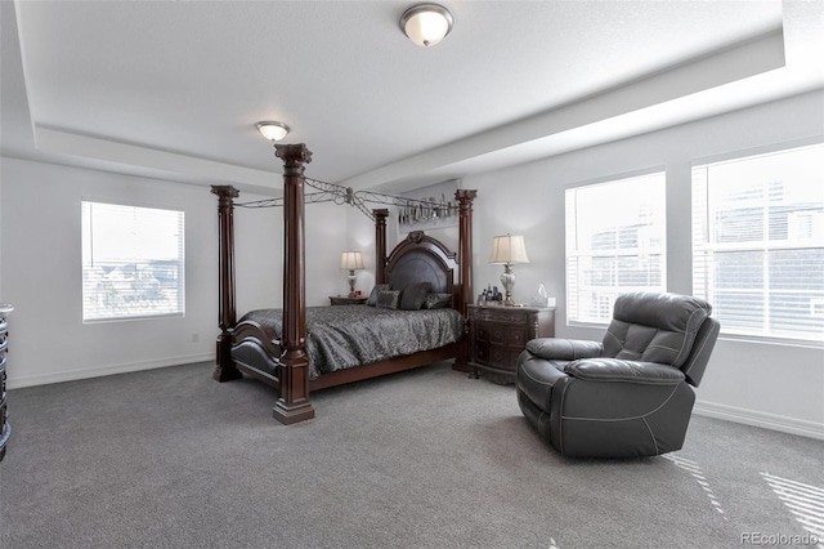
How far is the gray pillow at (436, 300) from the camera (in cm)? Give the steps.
Endpoints: (425, 301), (452, 299)
True span ≈ 34.4 cm
Span in pixels = √((452 - 425)² + (301 - 299)²) = 27 px
Focal length ≈ 390 px
Distance from the camera = focal length × true span / span in pixels = 390 × 34.4 / 27 = 496.9 cm
